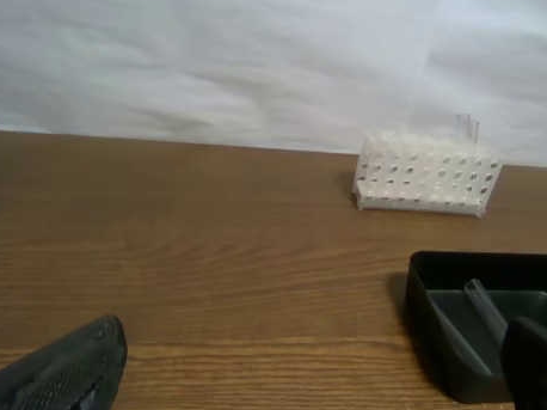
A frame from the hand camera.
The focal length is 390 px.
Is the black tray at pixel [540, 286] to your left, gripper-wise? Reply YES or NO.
NO.
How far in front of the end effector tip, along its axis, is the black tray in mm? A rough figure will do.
257 millimeters.
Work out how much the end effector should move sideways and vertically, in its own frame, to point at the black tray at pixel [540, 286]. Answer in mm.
221 millimeters to the right and 185 millimeters down.
